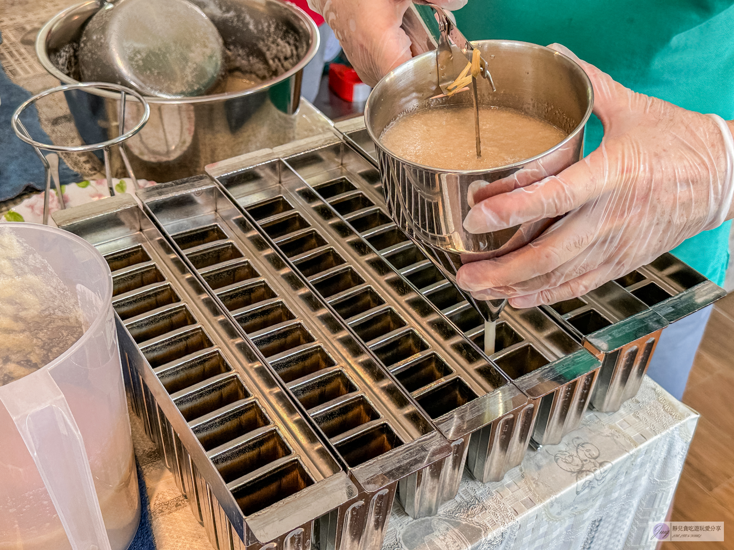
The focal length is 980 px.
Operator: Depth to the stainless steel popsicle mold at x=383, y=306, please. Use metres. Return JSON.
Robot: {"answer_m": 0.684}
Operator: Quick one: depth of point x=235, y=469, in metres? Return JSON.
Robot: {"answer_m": 0.596}
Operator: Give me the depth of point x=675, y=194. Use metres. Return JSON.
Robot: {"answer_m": 0.645}
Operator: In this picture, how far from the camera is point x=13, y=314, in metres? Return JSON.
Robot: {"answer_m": 0.575}
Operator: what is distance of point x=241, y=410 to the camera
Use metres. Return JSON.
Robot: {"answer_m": 0.612}
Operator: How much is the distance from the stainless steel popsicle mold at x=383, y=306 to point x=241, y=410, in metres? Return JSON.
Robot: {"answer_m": 0.131}
